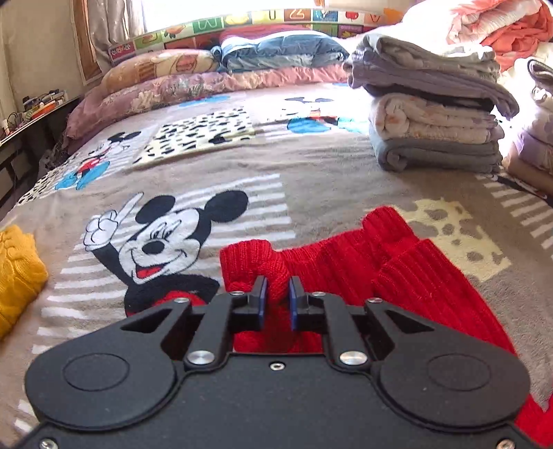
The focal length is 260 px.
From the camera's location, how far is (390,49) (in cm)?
24.0

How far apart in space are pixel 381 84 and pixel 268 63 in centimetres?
81.0

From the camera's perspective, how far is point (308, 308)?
102mm

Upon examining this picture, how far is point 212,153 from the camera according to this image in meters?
0.437

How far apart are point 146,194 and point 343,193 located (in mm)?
284

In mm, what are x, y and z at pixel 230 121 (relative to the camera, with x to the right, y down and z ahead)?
(-120, -256, 606)

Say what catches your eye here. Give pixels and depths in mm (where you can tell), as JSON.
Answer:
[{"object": "blanket", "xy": [311, 166], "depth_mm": 357}, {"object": "yellow knit", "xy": [17, 273]}, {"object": "red sweater", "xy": [363, 269], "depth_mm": 188}]

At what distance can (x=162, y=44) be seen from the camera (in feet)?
3.556

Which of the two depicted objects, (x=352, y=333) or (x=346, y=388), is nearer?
(x=346, y=388)

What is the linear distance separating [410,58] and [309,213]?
0.784ft

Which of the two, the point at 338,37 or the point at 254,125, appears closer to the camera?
the point at 254,125

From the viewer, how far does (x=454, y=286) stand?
0.485ft

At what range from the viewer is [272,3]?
42.61 inches

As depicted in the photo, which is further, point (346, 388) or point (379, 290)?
point (379, 290)

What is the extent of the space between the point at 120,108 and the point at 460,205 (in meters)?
1.190

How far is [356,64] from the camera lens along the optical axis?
273 mm

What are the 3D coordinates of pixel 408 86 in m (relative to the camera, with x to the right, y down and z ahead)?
(0.172, -0.179, 0.272)

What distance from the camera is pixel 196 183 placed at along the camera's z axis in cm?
35.6
